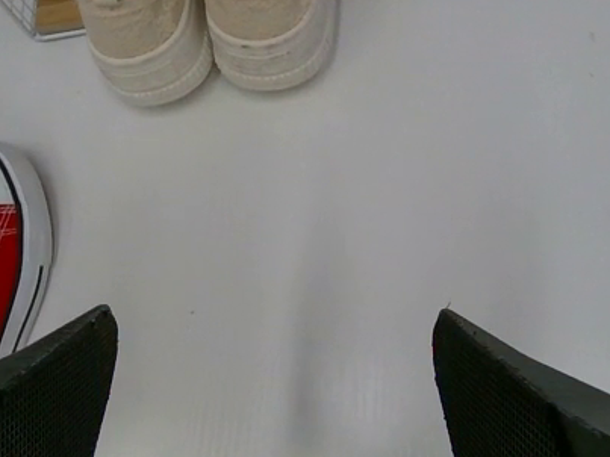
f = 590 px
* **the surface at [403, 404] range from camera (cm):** 33.2
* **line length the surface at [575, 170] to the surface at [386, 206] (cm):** 11.3
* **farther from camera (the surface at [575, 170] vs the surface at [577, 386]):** surface at [575, 170]
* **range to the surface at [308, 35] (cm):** 36.4
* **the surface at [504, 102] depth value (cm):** 38.0
